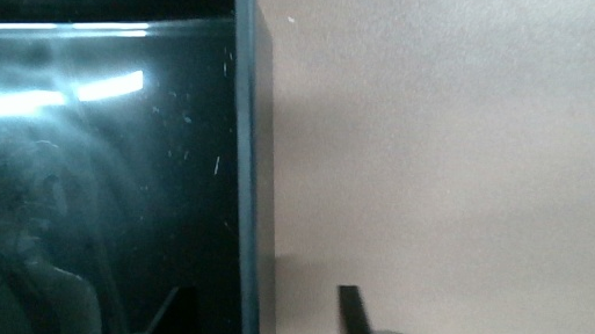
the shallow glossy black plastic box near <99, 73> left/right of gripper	Left.
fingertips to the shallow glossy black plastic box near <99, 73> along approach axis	3cm.
